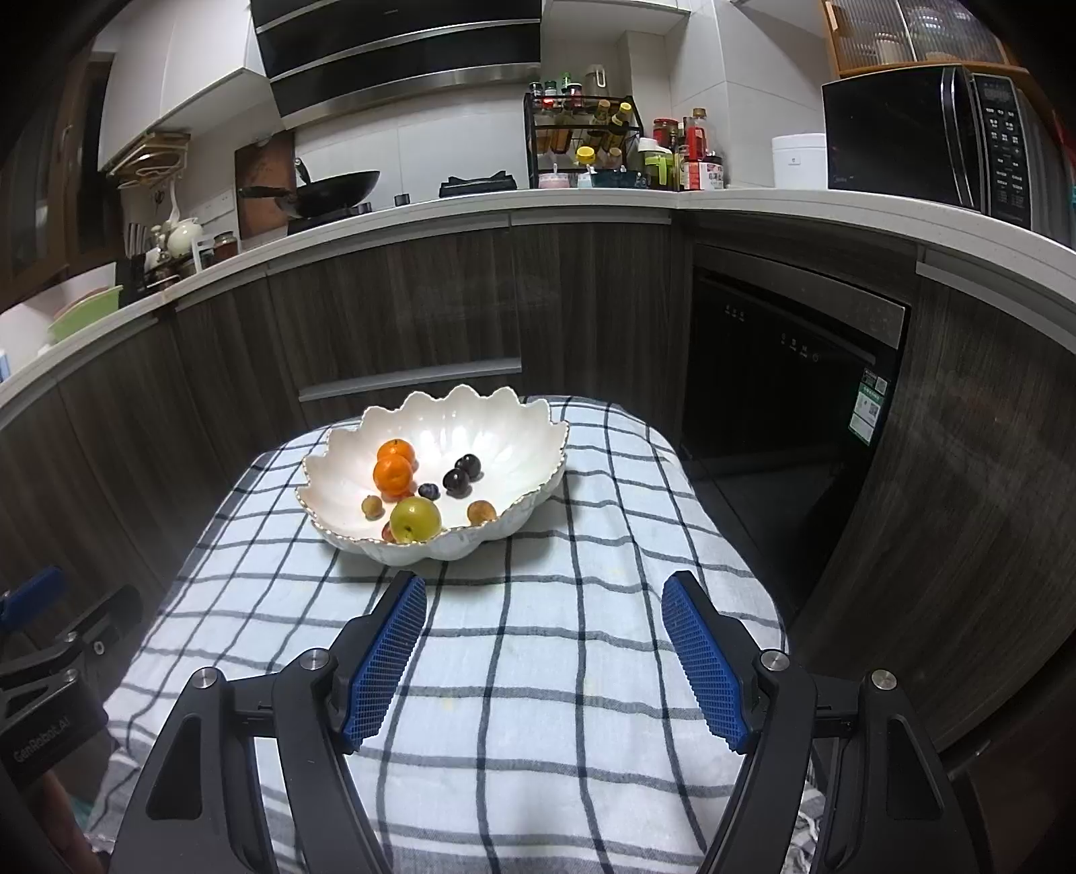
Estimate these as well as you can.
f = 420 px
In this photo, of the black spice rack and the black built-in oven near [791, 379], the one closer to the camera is the black built-in oven.
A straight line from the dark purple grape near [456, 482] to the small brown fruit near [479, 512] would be 59 mm long.
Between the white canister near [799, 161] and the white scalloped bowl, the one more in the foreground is the white scalloped bowl.
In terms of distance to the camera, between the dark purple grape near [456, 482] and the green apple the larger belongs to the dark purple grape.
